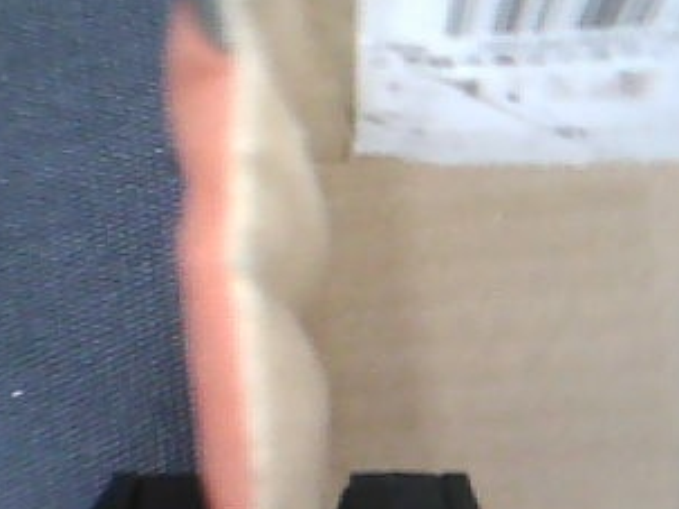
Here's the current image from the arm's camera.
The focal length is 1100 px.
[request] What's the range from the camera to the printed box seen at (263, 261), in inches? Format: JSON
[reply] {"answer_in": 3.3}
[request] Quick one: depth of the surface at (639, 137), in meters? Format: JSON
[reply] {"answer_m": 0.170}
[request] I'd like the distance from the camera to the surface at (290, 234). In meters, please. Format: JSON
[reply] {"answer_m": 0.090}
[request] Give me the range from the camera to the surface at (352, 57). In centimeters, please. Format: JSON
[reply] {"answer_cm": 12.5}
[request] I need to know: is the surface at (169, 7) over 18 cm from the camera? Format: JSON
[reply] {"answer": true}
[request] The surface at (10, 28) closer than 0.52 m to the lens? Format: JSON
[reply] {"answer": true}
